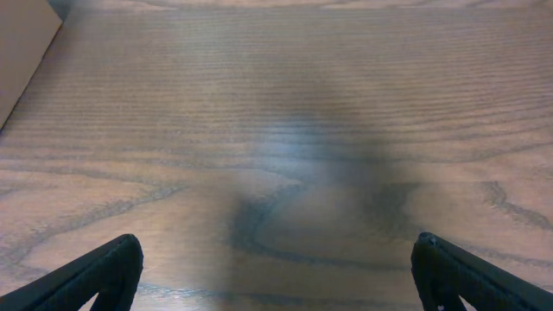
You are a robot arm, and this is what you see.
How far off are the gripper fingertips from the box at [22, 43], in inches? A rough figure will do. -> Close to 10 inches.
